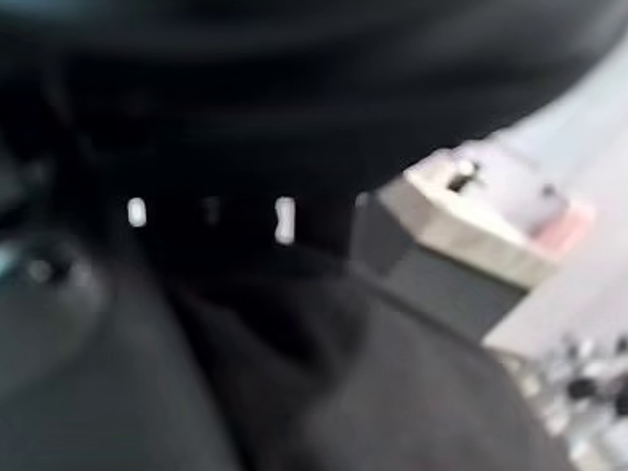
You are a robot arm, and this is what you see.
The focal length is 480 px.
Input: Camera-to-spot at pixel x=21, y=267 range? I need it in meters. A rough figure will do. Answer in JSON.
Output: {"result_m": 0.06}
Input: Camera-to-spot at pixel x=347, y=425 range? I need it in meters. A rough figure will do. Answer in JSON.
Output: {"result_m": 0.10}
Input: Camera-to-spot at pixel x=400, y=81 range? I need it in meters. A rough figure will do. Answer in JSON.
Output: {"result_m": 0.07}
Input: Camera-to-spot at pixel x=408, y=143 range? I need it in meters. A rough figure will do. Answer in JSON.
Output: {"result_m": 0.08}
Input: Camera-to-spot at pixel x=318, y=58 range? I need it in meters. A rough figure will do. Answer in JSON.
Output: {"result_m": 0.06}
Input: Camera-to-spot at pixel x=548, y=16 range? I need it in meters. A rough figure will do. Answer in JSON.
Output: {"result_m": 0.07}
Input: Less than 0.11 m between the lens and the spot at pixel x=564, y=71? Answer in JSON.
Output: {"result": true}
